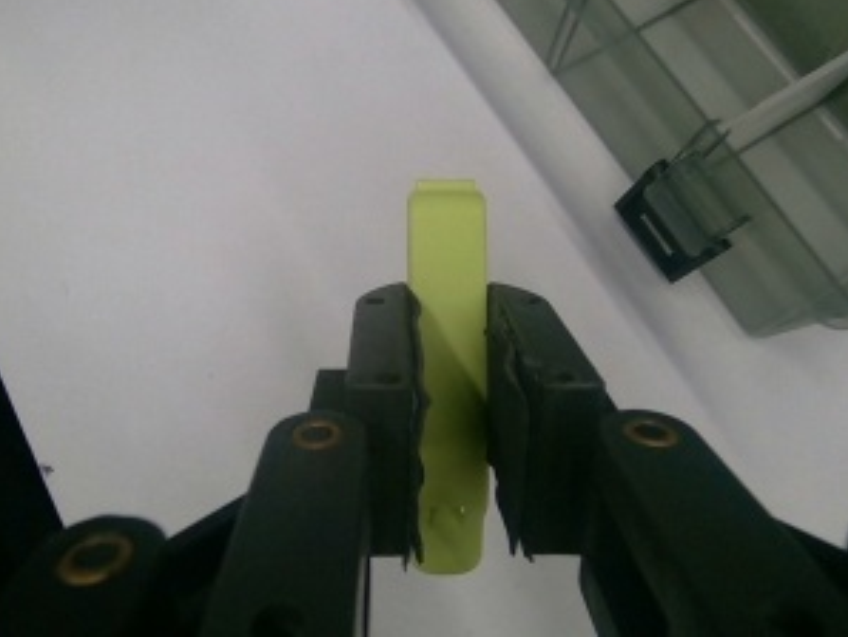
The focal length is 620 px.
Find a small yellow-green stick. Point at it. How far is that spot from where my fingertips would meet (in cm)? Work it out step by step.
Where the fingertips would meet: pixel (443, 331), depth ~ 11.2 cm
Small yellow-green stick: pixel (448, 217), depth ~ 8.7 cm
Forward = object depth - fingertip depth = 8.7 - 11.2 = -2.5 cm
Right of the fingertips ~ -0.1 cm
Down from the fingertips ~ -1.7 cm
Distance = sqrt(forward**2 + right**2 + down**2) = sqrt((-2.5)**2 + (-0.1)**2 + (-1.7)**2) = 3.0 cm
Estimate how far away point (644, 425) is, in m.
0.071
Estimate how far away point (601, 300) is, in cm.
17.1
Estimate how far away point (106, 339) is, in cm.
17.0
